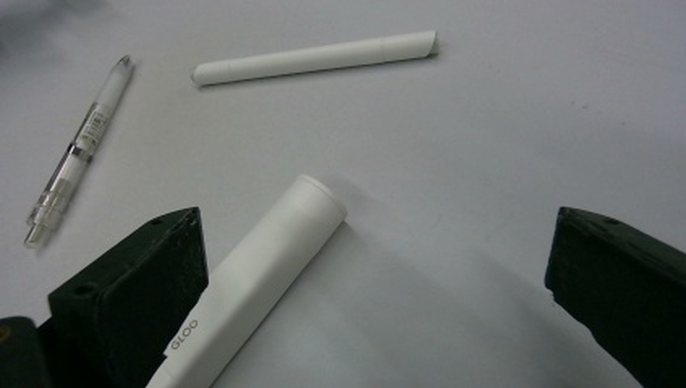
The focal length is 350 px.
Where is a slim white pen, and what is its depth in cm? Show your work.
Position in the image: (316, 55)
Opposite edges: (194, 74), (434, 43)
Size in pixels = sqrt((434 - 194)^2 + (74 - 43)^2) = 242 px
Actual size: about 13.9 cm
Distance from the camera = focal length * actual size / size in pixels = 350 * 13.9 / 242 = 20.1 cm
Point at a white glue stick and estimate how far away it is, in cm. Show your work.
Position in the image: (259, 274)
Opposite edges: (216, 270), (269, 312)
Size in pixels = sqrt((269 - 216)^2 + (312 - 270)^2) = 68 px
Actual size: about 2.3 cm
Distance from the camera = focal length * actual size / size in pixels = 350 * 2.3 / 68 = 11.8 cm
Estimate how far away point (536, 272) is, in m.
0.12
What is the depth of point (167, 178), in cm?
18.0
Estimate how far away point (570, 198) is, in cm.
12.7
